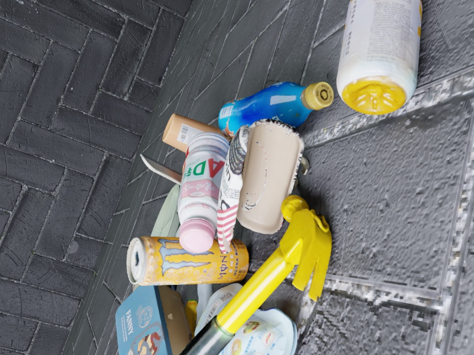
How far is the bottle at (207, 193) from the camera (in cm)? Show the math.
Edges: (209, 132), (191, 252)
Physical size ≈ 16.1 cm
Size in the image = sqrt((209 - 191)^2 + (252 - 132)^2) = 121 px
Focal length ≈ 450 px
Distance = focal length * physical size / size in the image = 450 * 16.1 / 121 = 59.9 cm
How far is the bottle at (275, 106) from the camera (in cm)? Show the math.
Edges: (217, 117), (334, 98)
Physical size ≈ 16.0 cm
Size in the image = sqrt((334 - 217)^2 + (117 - 98)^2) = 119 px
Distance = focal length * physical size / size in the image = 450 * 16.0 / 119 = 60.5 cm
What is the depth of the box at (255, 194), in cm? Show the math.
Edges: (262, 119), (227, 252)
Physical size ≈ 14.9 cm
Size in the image = sqrt((262 - 227)^2 + (252 - 119)^2) = 138 px
Distance = focal length * physical size / size in the image = 450 * 14.9 / 138 = 48.6 cm
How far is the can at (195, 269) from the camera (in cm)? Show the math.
Edges: (126, 260), (249, 260)
Physical size ≈ 15.4 cm
Size in the image = 249 - 126 = 123 px
Distance = focal length * physical size / size in the image = 450 * 15.4 / 123 = 56.3 cm
